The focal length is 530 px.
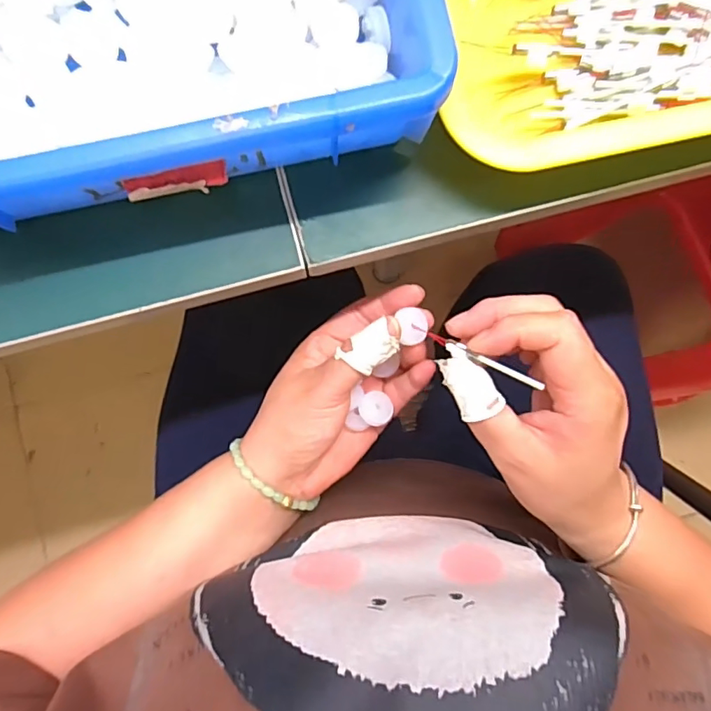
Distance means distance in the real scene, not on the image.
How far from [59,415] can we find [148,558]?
2.438ft

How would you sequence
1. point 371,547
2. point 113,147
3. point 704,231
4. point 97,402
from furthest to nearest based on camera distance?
point 97,402
point 704,231
point 371,547
point 113,147

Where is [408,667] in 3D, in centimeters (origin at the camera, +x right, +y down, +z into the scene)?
(2.1, 12.3, 20.9)

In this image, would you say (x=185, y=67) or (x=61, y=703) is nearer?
(x=61, y=703)

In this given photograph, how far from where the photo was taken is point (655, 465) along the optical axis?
0.487 m

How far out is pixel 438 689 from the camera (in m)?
0.207

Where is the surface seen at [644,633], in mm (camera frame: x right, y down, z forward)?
(123, 119, 227)

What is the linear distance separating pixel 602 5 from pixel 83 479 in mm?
982

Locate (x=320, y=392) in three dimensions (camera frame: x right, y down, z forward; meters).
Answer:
(-0.020, 0.020, 0.294)

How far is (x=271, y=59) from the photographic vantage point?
240 millimetres

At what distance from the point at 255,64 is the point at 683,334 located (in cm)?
91.3

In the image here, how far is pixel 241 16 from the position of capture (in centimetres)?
24.0

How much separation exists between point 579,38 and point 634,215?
497 millimetres

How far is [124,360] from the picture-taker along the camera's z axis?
919mm

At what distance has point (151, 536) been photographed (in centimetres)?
30.6

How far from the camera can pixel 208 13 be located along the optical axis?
0.241 meters

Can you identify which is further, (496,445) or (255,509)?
(255,509)

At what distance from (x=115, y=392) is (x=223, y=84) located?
80.0 centimetres

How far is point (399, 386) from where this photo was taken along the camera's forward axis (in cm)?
32.8

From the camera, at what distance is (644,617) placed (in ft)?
0.783

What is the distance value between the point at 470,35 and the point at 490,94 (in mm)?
31

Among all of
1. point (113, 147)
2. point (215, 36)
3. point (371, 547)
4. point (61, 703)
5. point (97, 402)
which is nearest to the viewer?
point (113, 147)

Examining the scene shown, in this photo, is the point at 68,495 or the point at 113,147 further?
the point at 68,495
